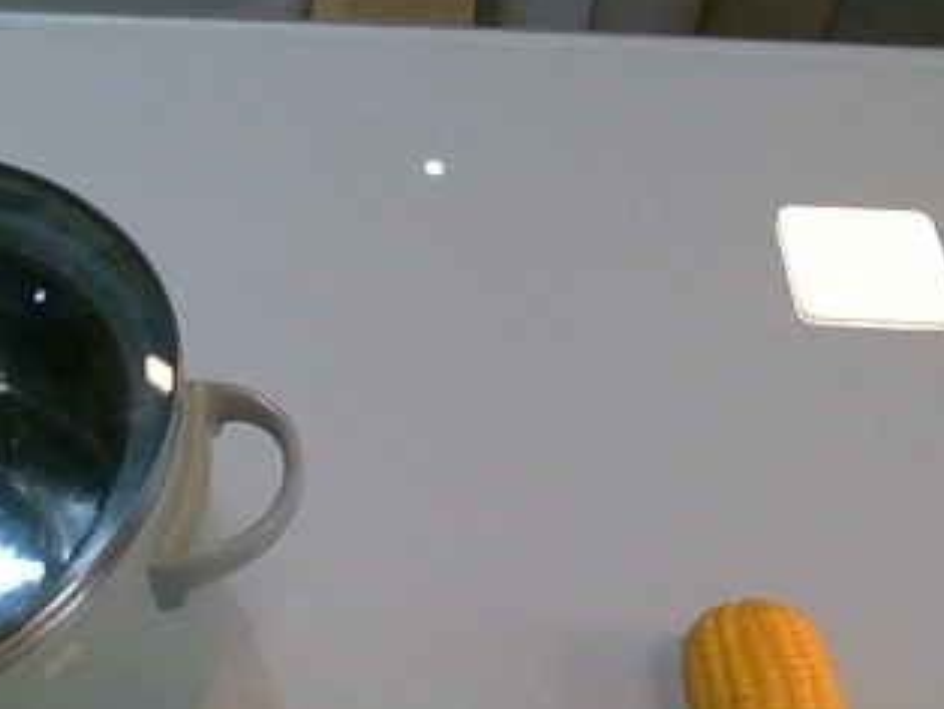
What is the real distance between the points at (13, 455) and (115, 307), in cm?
10.0
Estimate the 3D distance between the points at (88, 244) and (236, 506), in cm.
11.9
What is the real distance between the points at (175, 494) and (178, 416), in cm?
2.4
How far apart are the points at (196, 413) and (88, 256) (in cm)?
7.6
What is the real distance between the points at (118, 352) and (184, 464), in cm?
5.7
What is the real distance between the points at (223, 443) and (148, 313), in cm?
5.1
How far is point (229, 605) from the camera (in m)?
0.348
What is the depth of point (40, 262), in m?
0.406
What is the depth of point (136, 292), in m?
0.388
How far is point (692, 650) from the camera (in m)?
0.429
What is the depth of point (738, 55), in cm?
108.4
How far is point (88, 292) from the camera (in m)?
0.404
